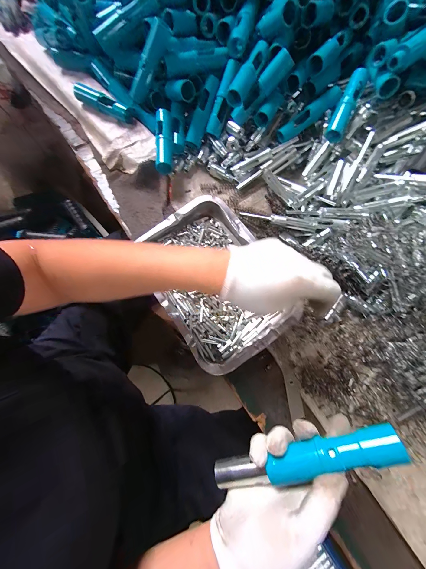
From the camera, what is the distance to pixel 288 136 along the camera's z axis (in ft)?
1.36

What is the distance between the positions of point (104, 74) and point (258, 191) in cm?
40.0

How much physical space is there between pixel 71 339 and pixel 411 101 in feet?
2.62

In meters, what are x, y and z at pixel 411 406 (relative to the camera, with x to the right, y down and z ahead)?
(0.282, 0.173, 0.315)

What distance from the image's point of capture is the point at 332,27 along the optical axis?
391 mm

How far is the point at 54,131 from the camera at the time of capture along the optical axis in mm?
617

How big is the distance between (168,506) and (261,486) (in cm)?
19.6

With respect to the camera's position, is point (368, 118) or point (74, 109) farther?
point (74, 109)

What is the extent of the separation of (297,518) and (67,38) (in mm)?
826

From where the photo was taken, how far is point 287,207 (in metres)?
0.40

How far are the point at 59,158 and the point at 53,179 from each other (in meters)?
0.09

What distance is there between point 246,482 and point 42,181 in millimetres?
966

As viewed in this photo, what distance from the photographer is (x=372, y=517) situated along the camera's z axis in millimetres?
285

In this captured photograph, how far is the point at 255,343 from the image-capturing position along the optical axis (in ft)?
1.07

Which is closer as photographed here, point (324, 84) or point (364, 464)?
point (364, 464)

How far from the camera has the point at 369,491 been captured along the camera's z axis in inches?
11.51

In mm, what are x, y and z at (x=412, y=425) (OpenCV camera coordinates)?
(277, 194, 309)

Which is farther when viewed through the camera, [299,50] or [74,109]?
[74,109]

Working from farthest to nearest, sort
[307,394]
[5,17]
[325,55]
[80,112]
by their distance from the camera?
[5,17] → [80,112] → [325,55] → [307,394]

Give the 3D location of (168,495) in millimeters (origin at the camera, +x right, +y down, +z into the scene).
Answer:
(-66, 314, 338)

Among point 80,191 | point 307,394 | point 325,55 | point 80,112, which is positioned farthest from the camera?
point 80,191

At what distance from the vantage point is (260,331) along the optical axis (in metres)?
0.34

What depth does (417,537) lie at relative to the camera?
276 millimetres
